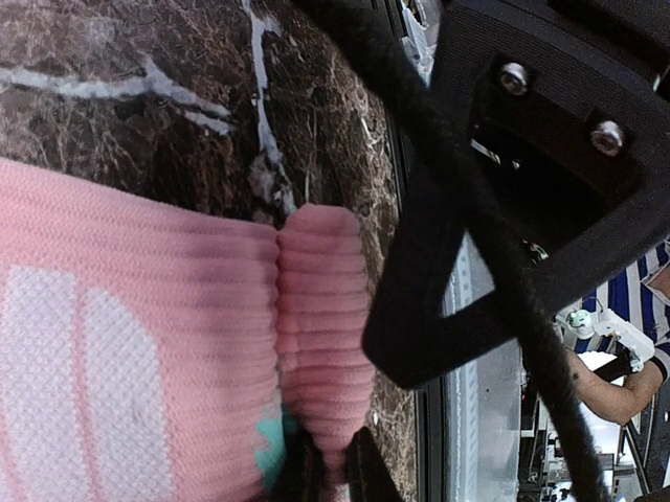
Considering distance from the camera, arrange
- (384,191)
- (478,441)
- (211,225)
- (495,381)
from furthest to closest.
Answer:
(495,381) → (478,441) → (384,191) → (211,225)

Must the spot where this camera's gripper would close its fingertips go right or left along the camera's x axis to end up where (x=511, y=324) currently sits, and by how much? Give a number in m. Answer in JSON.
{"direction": "right", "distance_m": 0.031}

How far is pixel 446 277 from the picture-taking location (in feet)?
0.22

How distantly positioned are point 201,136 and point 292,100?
4.7 centimetres

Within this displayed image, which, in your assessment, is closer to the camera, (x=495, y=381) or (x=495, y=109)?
(x=495, y=109)

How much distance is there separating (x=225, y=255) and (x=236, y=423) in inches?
1.37

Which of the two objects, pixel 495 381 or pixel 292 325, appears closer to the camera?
pixel 292 325

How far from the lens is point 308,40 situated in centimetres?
13.6

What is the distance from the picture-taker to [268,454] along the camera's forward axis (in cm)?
6.9

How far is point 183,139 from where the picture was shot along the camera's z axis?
82mm

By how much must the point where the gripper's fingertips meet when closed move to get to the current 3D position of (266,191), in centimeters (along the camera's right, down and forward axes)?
(-2.0, -7.2, 1.2)

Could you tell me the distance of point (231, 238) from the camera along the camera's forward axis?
7.7cm

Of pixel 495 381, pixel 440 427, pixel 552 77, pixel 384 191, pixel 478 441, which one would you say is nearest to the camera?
pixel 552 77

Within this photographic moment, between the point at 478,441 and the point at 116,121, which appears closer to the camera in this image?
the point at 116,121

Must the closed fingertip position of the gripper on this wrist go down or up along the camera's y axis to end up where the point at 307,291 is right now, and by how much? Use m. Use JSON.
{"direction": "up", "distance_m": 0.045}

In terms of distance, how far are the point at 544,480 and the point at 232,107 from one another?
3.41 m

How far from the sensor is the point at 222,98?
9.3 centimetres

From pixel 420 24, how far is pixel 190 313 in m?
0.38

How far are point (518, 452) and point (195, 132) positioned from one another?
0.78 m

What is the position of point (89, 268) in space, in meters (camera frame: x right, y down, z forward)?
(-0.041, 0.003, 0.053)

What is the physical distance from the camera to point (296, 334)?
0.269ft

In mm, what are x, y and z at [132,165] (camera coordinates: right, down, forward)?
(-42, -19, 69)

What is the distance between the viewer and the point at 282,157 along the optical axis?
11.2 cm

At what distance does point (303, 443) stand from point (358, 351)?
27 millimetres

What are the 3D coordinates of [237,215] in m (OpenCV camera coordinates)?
(-0.024, -0.010, 0.093)

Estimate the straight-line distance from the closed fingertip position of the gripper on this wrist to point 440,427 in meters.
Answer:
0.14

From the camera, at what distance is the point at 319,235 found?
8.7 cm
